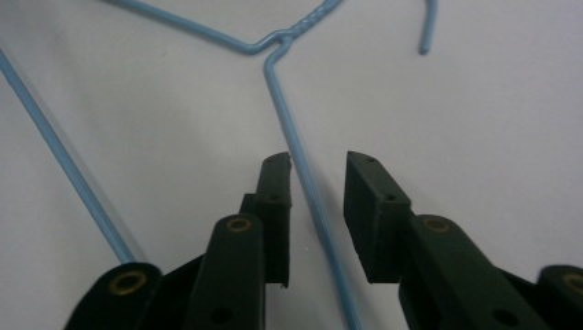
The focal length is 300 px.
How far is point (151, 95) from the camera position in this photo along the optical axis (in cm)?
14.8

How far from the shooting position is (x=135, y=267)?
0.064 metres

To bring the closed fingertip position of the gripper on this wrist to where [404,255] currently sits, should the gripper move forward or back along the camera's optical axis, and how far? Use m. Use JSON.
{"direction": "back", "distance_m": 0.040}

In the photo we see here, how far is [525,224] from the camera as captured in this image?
0.121 m

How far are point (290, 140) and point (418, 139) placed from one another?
0.058 meters

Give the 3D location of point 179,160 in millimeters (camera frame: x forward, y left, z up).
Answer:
(136, 51, 2)

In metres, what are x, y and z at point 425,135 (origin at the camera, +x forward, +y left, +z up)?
(0.136, -0.061, 0.013)

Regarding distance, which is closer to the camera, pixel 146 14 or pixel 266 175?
pixel 266 175

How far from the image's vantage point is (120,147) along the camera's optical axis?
139 mm

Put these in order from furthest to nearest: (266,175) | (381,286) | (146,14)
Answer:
1. (146,14)
2. (381,286)
3. (266,175)

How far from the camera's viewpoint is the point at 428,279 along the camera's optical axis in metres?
0.060

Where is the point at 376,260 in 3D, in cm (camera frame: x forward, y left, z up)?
(7.7, -2.2, -2.5)

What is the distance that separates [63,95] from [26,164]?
37 millimetres

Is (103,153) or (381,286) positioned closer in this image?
(381,286)

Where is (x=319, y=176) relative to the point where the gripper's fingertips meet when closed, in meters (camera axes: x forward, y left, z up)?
(0.019, -0.004, 0.001)

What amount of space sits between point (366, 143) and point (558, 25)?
0.399ft

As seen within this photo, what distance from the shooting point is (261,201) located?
7.6 centimetres

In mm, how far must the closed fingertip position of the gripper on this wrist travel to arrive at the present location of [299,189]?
19

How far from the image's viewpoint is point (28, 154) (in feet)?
0.457

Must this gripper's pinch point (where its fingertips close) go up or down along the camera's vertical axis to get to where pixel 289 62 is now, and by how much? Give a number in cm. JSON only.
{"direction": "up", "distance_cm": 5.8}

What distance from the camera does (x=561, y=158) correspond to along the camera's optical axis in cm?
13.0

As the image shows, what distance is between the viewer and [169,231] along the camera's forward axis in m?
0.126

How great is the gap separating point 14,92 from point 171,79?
80 millimetres

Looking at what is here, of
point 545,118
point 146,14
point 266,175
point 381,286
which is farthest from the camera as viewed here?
point 146,14

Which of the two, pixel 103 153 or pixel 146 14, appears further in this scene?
pixel 146 14

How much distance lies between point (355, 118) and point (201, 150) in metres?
0.073

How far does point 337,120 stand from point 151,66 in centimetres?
9.9
